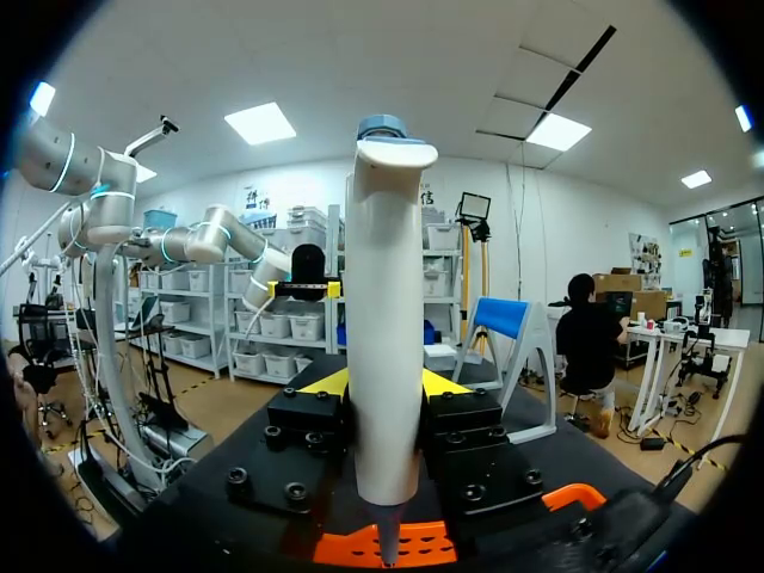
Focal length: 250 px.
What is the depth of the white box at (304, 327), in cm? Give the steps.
True span ~ 30.8 cm
Endpoints: (291, 327), (324, 327)
Span in pixels = 324 - 291 = 33 px
Depth = focal length * true span / span in pixels = 250 * 30.8 / 33 = 233.3 cm
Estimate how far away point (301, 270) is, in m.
0.478
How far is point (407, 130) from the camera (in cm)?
227.2
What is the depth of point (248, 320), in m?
2.301
